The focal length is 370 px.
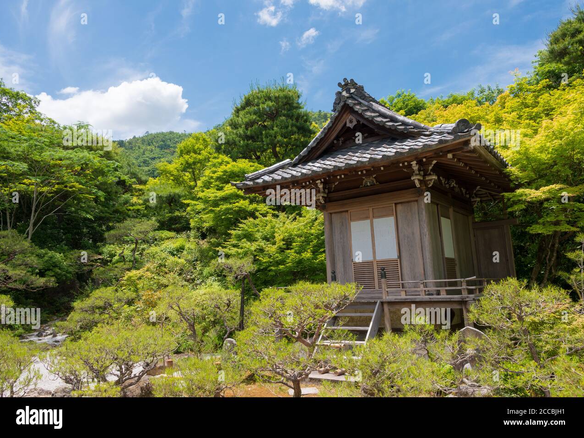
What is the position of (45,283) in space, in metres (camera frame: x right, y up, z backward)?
(-10.13, -2.63, -15.09)

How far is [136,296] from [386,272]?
1012cm

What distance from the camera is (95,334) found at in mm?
6569

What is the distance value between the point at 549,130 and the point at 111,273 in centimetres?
1746

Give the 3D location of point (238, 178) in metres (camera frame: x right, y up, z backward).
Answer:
(-2.87, 2.20, -19.83)

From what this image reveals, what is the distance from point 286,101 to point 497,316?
21.3 metres

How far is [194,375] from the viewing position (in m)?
4.64

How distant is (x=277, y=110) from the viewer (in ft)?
79.6

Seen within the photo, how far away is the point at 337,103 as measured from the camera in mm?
9895

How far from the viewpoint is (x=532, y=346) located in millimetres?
4977

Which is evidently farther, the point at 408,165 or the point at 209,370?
the point at 408,165

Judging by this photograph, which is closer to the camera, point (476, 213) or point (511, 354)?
point (511, 354)

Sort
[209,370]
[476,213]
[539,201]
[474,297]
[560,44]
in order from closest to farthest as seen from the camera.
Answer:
[209,370], [474,297], [539,201], [476,213], [560,44]

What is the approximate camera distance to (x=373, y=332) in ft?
24.4

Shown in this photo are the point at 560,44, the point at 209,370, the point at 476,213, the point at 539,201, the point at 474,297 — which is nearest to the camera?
the point at 209,370

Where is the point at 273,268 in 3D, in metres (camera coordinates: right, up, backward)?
(-0.76, -1.99, -14.65)

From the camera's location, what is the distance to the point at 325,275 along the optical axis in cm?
1472

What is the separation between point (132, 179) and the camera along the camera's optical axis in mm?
26863

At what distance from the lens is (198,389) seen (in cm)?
459

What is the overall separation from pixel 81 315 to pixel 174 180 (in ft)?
58.5

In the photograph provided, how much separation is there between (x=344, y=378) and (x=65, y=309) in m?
18.3

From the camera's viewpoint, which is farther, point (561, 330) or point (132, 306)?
point (132, 306)
